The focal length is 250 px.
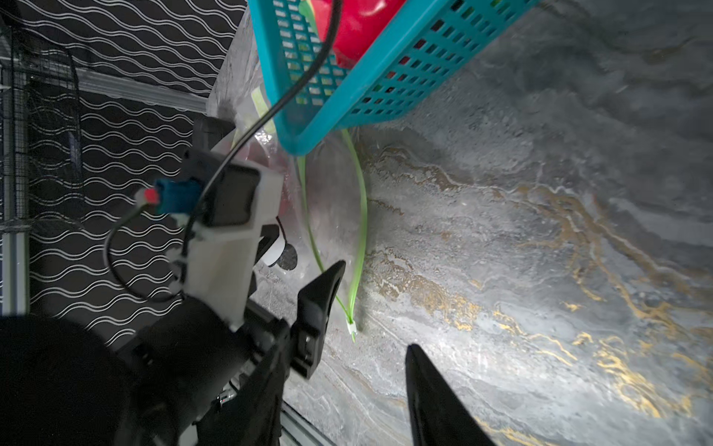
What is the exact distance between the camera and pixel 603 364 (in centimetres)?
13.8

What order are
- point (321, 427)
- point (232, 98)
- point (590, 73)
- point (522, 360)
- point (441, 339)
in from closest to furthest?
point (590, 73)
point (522, 360)
point (441, 339)
point (321, 427)
point (232, 98)

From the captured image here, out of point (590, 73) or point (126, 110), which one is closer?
point (590, 73)

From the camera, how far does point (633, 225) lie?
12.9cm

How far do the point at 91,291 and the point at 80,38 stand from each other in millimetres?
551

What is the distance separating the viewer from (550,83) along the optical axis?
0.15 meters

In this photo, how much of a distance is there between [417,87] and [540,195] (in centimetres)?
10.7

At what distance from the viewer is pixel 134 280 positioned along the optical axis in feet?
2.15

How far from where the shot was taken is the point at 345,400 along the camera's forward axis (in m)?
0.31

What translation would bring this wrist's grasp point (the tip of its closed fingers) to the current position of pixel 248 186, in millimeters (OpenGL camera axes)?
(-57, 68, -48)

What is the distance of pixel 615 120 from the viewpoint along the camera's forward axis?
0.13 m

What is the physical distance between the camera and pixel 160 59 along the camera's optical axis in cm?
65.7

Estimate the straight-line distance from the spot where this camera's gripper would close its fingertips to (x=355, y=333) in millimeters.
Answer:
210

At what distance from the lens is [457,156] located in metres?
0.20

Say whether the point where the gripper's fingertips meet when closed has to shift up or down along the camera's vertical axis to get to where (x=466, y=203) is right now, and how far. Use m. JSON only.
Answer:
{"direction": "up", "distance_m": 0.062}

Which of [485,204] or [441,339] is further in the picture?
[441,339]

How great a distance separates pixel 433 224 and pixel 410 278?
0.05 metres

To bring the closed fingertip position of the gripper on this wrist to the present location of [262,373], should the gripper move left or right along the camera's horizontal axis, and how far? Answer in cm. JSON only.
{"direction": "left", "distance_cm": 2.8}

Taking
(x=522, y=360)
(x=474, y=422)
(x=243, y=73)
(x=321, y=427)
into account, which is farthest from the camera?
(x=243, y=73)

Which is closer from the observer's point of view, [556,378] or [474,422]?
[474,422]

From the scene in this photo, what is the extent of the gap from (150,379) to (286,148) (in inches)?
5.99

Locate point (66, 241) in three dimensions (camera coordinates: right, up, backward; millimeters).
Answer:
(-663, -49, -588)

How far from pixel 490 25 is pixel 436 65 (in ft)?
0.11

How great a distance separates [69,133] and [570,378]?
3.272ft

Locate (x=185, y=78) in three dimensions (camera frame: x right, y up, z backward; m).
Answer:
(-0.477, 0.387, -0.735)

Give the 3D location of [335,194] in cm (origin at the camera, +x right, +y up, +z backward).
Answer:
(-1.5, 2.9, -31.2)

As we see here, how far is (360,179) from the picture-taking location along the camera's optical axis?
277 millimetres
